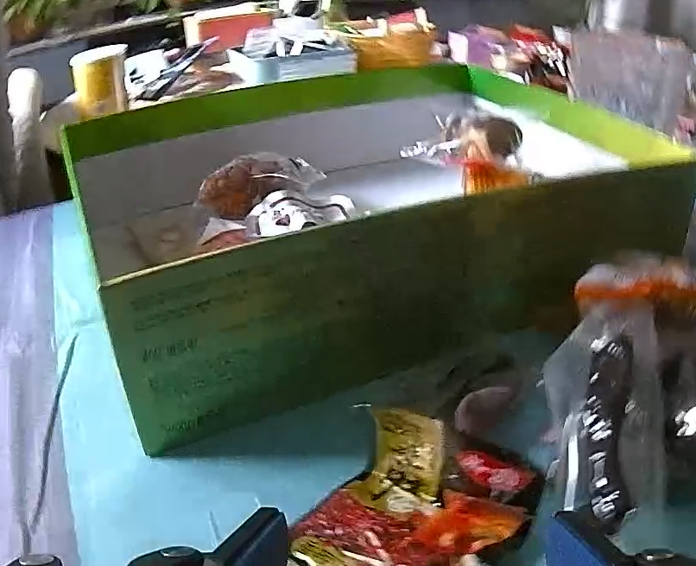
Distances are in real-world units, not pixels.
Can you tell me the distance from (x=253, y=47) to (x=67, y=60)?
4.794ft

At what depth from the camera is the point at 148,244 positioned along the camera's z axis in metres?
0.333

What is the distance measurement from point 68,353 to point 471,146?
0.710 ft

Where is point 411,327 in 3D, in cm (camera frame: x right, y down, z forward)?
(2.4, 1.7, 24.4)

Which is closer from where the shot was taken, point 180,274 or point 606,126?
point 180,274

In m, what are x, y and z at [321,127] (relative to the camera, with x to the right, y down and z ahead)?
(-0.018, -0.101, 0.414)

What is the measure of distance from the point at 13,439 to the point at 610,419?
8.41 inches

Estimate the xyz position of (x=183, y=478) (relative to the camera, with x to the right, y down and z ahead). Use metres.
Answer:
(-0.057, 0.064, 0.207)

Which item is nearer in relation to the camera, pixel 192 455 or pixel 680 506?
pixel 680 506

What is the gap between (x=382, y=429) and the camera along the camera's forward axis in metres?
0.206

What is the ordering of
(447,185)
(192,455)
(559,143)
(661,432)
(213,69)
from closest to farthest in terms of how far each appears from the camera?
(661,432) < (192,455) < (559,143) < (447,185) < (213,69)

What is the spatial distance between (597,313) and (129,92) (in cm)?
94.1

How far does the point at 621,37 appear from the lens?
42.7cm

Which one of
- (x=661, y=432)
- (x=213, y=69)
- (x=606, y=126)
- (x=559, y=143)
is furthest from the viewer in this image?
(x=213, y=69)

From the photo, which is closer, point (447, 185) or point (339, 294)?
point (339, 294)

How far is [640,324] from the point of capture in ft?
0.641

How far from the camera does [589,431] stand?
177 mm

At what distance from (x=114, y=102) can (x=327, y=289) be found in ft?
2.797

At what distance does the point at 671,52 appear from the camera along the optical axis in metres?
0.380

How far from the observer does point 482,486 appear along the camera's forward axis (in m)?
0.184

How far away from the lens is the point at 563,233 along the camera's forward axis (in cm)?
25.8

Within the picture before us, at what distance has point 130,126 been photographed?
35.8cm

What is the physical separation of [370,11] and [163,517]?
8.871 ft
